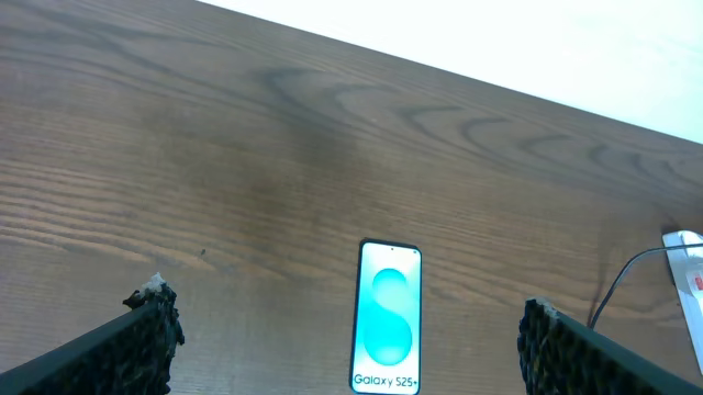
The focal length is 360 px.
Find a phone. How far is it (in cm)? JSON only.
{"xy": [385, 372], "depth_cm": 37.4}
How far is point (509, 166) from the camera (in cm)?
52.8
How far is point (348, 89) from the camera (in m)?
0.497
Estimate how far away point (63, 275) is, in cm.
32.8
